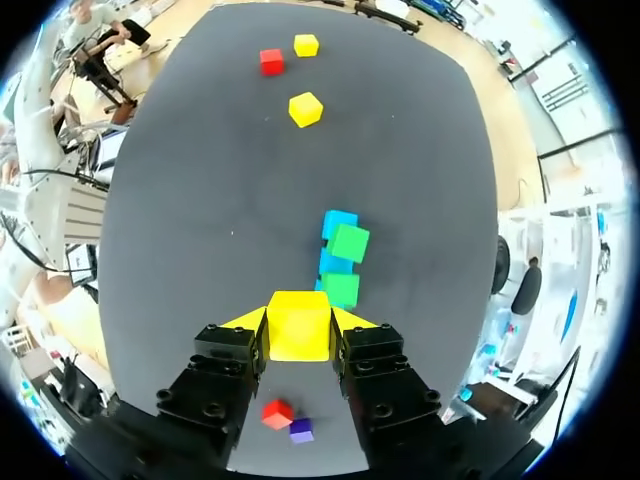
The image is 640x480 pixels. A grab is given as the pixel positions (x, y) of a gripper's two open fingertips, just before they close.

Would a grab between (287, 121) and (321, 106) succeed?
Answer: Yes

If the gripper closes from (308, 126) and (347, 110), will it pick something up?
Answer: No

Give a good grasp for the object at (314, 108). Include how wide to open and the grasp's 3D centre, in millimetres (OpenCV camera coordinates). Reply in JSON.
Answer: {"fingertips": [[282, 123], [322, 103]], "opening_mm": 64, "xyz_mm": [-3, -155, 242]}

